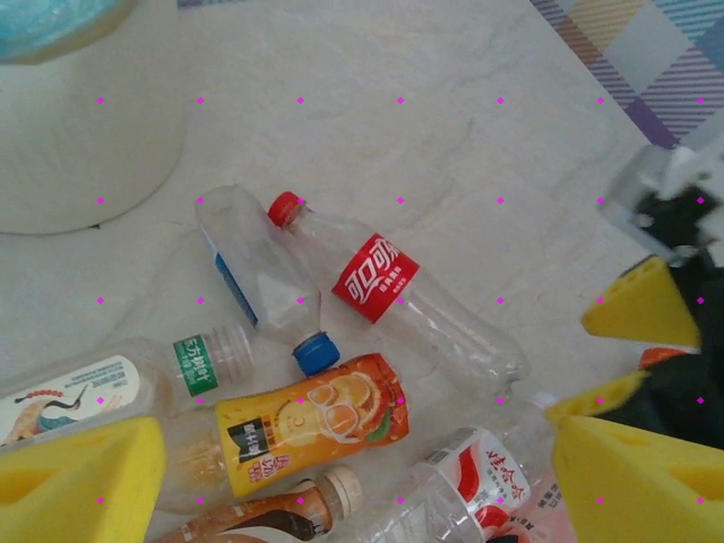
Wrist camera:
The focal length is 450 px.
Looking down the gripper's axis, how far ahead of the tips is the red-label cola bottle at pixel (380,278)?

233 millimeters.

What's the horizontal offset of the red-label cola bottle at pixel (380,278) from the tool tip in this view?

Just about 19 millimeters to the right.

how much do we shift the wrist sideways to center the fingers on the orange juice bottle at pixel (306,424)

For the orange juice bottle at pixel (306,424): 32 millimeters to the left.

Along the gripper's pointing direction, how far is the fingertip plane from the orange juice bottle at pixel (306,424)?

143 millimeters from the fingertips.

